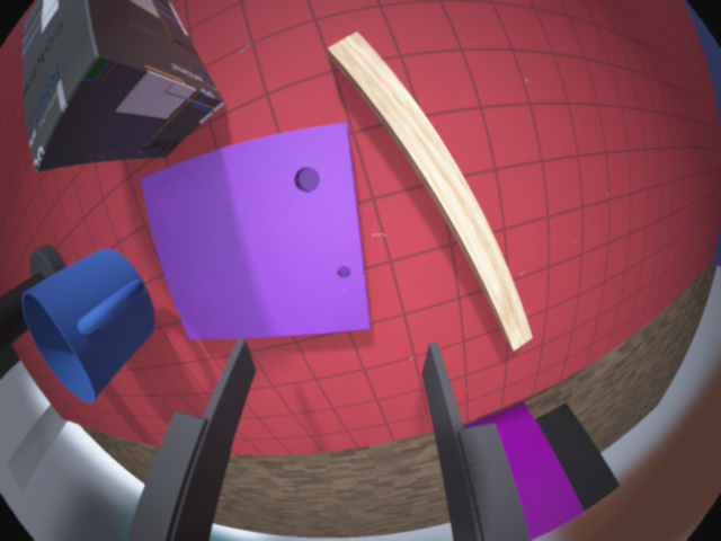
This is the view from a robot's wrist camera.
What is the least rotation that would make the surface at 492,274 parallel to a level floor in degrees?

0

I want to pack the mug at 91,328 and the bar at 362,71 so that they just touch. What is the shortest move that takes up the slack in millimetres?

160

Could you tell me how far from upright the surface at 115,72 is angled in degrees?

0

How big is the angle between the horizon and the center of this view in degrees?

68

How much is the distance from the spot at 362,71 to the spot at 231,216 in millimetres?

96

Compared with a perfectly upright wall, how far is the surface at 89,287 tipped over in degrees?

0

